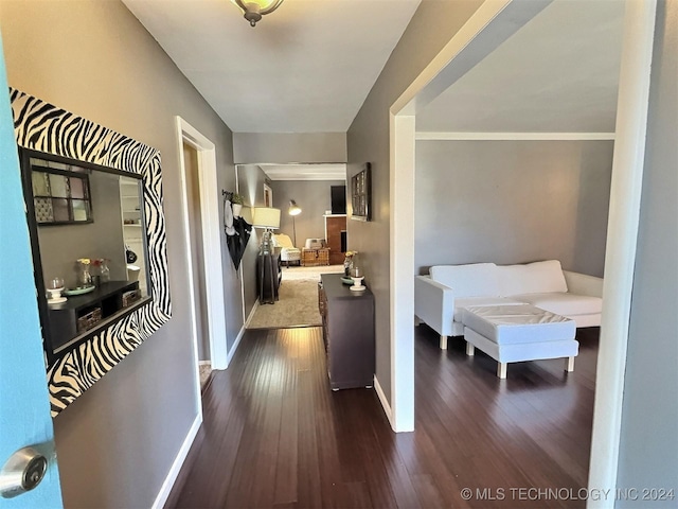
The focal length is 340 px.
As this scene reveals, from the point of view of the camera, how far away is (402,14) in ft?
5.39

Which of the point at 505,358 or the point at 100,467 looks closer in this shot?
the point at 100,467

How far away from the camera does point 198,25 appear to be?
67.2 inches

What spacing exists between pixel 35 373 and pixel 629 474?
45.7 inches

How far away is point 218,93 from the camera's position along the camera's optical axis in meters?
2.67

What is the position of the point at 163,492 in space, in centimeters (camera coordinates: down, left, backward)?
(122, 90, -176)

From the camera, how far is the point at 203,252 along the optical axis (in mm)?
3281

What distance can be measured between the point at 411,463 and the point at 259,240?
447cm

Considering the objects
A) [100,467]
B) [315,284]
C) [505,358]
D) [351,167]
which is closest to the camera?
[100,467]

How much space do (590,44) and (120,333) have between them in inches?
113

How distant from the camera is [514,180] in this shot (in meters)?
4.44

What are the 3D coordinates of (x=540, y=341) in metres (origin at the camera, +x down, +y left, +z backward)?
(0.77, -1.77, -3.01)

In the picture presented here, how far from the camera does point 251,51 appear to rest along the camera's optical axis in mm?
1993

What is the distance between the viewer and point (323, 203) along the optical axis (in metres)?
9.63

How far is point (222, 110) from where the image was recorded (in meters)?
3.11

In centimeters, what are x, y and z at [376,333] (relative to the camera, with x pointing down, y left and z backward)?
(65, -31, -281)

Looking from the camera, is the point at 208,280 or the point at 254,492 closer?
the point at 254,492

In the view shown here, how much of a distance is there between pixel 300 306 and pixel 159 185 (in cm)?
378

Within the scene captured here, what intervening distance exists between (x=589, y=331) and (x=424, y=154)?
9.59ft

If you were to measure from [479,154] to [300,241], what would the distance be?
610 cm

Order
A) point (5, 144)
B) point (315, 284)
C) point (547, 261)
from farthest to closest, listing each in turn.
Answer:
point (315, 284) > point (547, 261) > point (5, 144)

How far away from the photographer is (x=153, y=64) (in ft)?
6.02

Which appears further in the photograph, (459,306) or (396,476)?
(459,306)
